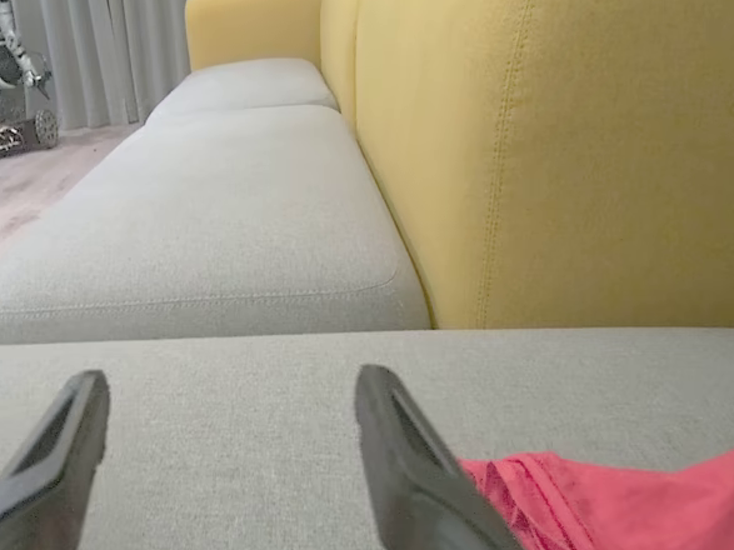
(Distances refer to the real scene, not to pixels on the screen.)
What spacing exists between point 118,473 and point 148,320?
1.115 feet

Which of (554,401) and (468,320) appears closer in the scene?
(554,401)

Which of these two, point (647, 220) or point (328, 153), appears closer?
point (647, 220)

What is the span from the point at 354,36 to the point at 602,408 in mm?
1374

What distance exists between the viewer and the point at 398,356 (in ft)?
1.530

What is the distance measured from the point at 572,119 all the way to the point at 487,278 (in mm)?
159

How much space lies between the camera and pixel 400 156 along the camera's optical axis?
0.921 meters

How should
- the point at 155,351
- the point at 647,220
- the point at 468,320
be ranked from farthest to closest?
the point at 468,320, the point at 647,220, the point at 155,351

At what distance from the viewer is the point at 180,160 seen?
3.558 ft

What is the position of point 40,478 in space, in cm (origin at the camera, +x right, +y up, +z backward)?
(-4.3, -2.7, -7.3)

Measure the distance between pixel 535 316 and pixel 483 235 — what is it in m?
0.094

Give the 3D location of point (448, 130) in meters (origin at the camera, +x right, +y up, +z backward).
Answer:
(0.077, 0.143, -0.670)

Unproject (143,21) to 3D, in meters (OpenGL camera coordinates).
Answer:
(-1.292, 1.484, -3.538)

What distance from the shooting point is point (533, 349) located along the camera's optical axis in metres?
0.480

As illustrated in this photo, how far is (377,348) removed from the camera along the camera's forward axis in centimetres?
48.0

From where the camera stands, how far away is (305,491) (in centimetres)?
32.0

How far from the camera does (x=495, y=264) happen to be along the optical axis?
0.635m

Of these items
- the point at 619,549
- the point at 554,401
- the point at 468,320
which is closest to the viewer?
the point at 619,549

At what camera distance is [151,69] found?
363.9 centimetres

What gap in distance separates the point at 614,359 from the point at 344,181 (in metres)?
0.587

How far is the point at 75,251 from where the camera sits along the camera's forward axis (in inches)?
28.22

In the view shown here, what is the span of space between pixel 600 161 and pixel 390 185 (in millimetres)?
445

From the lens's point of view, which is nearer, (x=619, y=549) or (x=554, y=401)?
(x=619, y=549)
